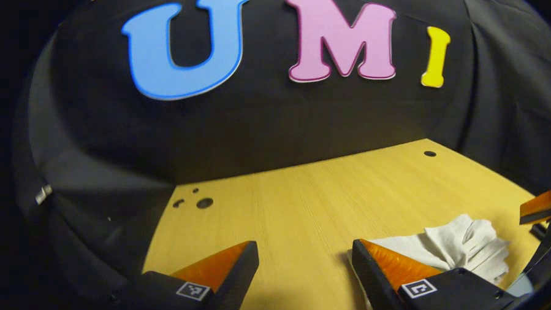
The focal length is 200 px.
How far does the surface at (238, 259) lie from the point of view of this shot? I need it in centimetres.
10.9 centimetres

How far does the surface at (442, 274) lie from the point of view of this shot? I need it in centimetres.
5.2 centimetres

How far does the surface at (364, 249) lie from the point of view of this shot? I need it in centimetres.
11.3 centimetres

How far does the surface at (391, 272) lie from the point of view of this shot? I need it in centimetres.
7.5 centimetres

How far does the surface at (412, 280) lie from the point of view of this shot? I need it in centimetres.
6.1 centimetres

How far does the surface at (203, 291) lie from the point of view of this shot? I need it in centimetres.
6.4 centimetres

